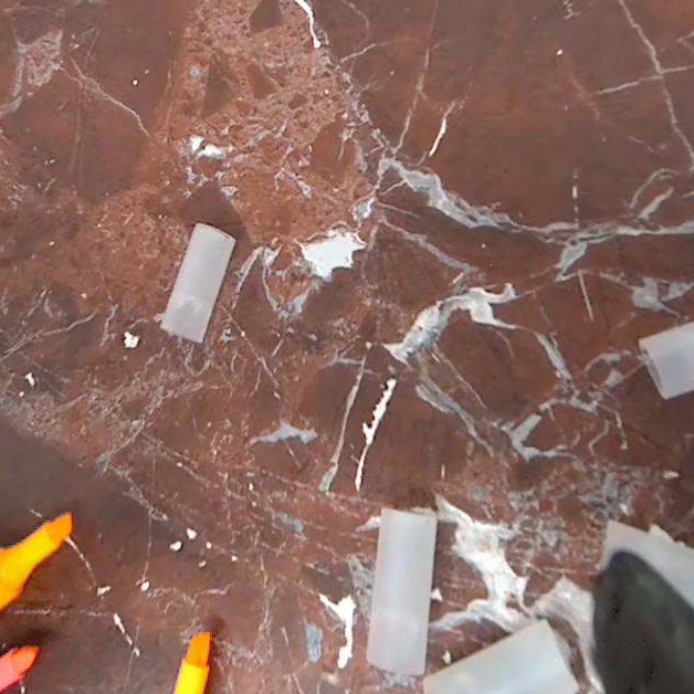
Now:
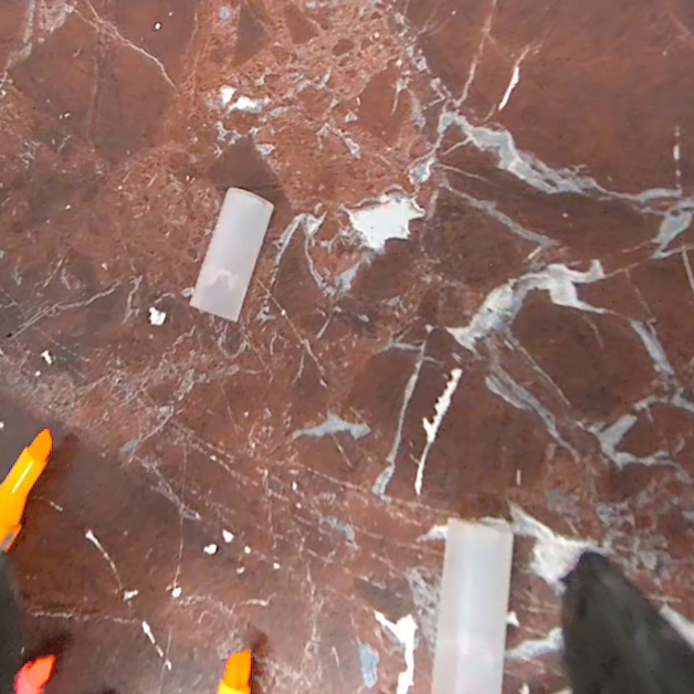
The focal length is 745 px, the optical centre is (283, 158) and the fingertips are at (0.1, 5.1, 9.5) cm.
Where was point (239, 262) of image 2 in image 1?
[204, 290]
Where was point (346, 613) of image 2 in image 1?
[294, 597]
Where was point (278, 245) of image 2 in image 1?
[239, 275]
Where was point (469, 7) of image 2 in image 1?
[405, 67]
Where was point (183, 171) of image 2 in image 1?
[156, 211]
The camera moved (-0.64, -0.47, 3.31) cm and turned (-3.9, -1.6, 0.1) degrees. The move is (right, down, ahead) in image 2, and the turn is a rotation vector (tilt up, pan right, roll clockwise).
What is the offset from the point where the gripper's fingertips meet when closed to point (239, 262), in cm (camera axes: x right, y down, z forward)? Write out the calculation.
In image 1: (204, 290)
Lens distortion: small, but non-square pixels can throw off triangulation
Depth ≈ 22.7 cm
Right of the camera ≈ -1.3 cm
Down from the camera ≈ 2.9 cm
Offset = (right, down, depth) − fingertips = (-1.3, 2.9, 22.7) − (0.1, 5.1, 9.5) = (-1.4, -2.2, 13.2) cm
Would closing now pinch that exact spot? no
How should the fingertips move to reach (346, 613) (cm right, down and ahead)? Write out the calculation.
In image 1: (294, 597)
Lens distortion: small
Corrected for the turn = (294, 597) rotated by (3.9, 1.6, -0.1) degrees = (315, 531)
Parallax in y = 531 − 613 = -82 px
Pixels from centre = 531 − 158 = 373 px
Depth = (focal length × move down − pixels from centre × move ahead) ÷ parallax = (745 × (-0.47) − 373 × 3.31) ÷ (-82) = (-350.15 − 1234.63) ÷ (-82) = -1584.78 ÷ (-82) = 19.3 cm
Right of the camera ≈ 1.6 cm
Down from the camera ≈ 11.0 cm
Offset = (right, down, depth) − fingertips = (1.6, 11.0, 19.3) − (0.1, 5.1, 9.5) = (1.5, 5.9, 9.8) cm
Would closing now pinch that exact spot? no
